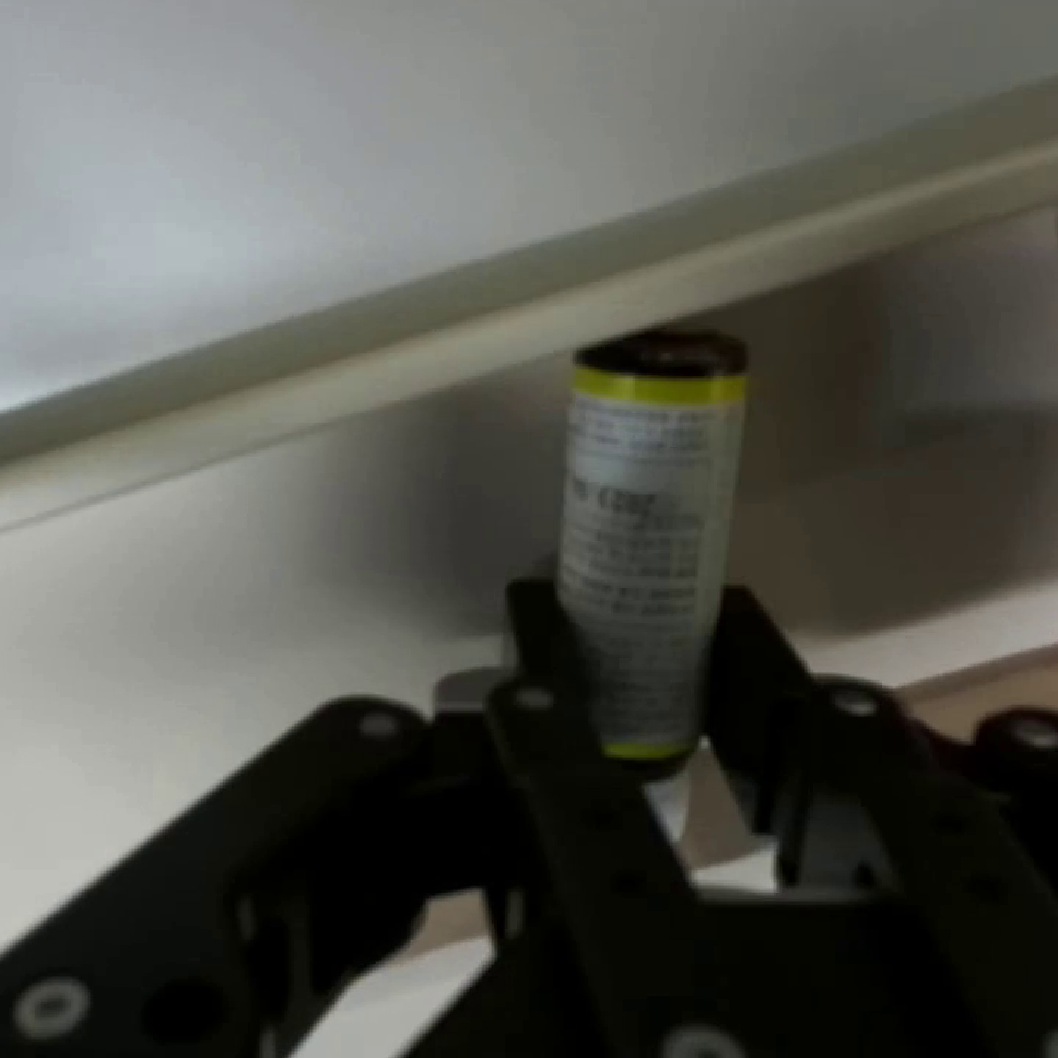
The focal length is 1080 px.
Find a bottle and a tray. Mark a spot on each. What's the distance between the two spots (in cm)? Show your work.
Bottle: at (648, 498), depth ≈ 14.6 cm
Tray: at (319, 387), depth ≈ 14.5 cm
Offset across the image ≈ 4.7 cm
Depth offset = 14.6 - 14.5 = 0.1 cm
Distance = √(offset across the image² + depth offset²) = √(4.7² + 0.1²) = 4.7 cm
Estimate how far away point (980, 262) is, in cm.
16.8
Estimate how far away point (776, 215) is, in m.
0.163
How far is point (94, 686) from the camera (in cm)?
17.4
